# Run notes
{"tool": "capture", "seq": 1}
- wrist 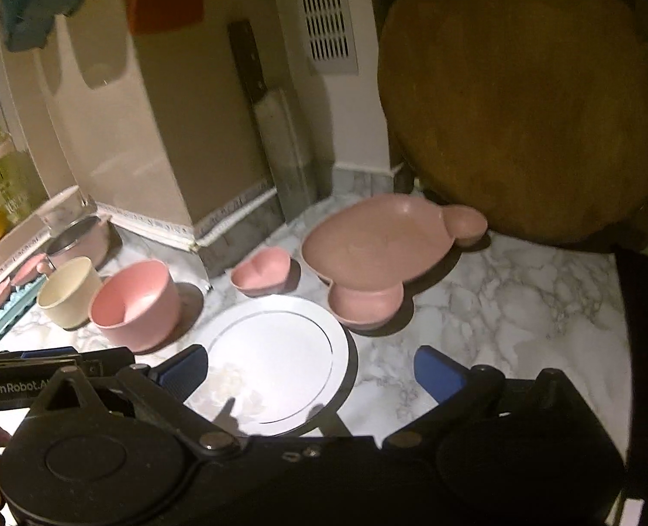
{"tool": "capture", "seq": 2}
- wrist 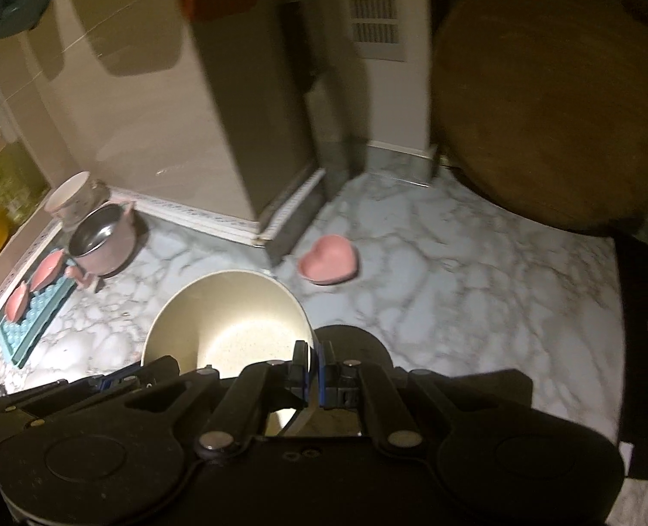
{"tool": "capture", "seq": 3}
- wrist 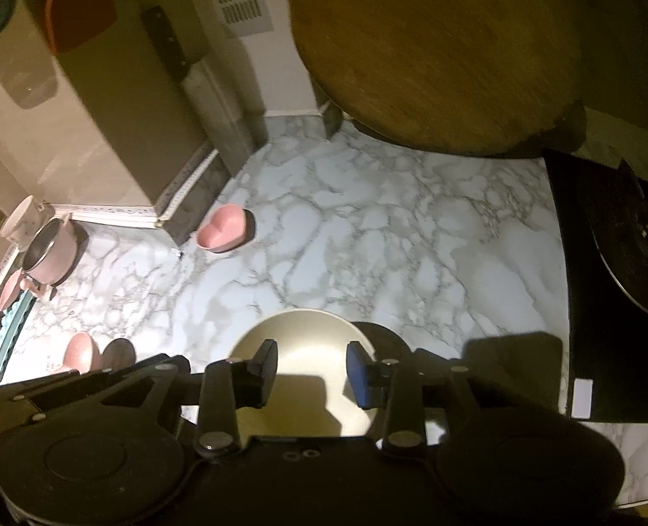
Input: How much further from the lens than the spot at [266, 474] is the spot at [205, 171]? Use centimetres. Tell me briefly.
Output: 39.1 cm.
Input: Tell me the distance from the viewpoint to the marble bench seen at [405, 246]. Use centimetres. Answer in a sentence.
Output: The camera is 35.8 cm from the marble bench seen at [405, 246].
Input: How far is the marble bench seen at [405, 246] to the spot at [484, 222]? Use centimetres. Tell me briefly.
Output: About 10.8 cm apart.
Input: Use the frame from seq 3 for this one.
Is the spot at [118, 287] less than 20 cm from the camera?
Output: no
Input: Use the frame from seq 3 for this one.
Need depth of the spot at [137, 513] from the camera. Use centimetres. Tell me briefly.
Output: Maybe 3.1 cm.
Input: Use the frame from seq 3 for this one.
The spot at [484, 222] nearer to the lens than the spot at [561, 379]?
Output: no
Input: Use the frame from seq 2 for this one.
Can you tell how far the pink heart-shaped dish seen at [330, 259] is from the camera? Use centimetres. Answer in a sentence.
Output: I'd say 42.1 cm.
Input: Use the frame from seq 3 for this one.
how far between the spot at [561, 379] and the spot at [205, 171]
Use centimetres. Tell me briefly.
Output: Estimated: 51.8 cm.
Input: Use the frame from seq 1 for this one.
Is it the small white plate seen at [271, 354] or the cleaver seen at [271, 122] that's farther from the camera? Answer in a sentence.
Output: The cleaver is more distant.
